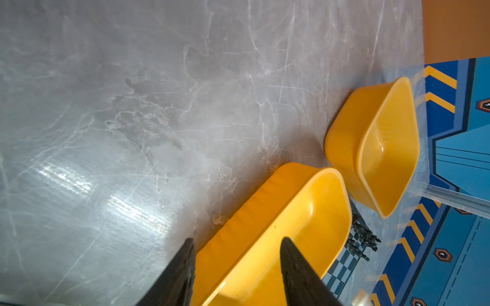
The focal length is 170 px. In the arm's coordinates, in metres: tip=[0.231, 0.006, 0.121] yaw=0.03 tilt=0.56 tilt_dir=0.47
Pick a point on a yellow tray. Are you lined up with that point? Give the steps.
Yellow tray: at (250, 278)
Going straight down, the gripper lands at: (186, 177)
Offset right in the image ≈ 0.090 m
Offset up in the image ≈ -0.181 m
Image right, in the arm's axes = (cos(yaw), sin(yaw)) = (cos(0.03), sin(0.03)) = (1.000, 0.030)
Image up, in the arm's axes = (-sin(yaw), cos(yaw)) = (-0.030, 1.000)
Move = offset right × image right + offset up × image up = 0.090 × (1.000, 0.030) + (-0.181) × (-0.030, 1.000) = (0.095, -0.178) m
New position = tip + move = (0.231, 0.006) + (0.095, -0.178) = (0.326, -0.172) m
Length of the move = √(0.095² + (-0.178)²) = 0.202 m
Lined up (within 0.02 m)? 0.202 ≥ 0.02, so no
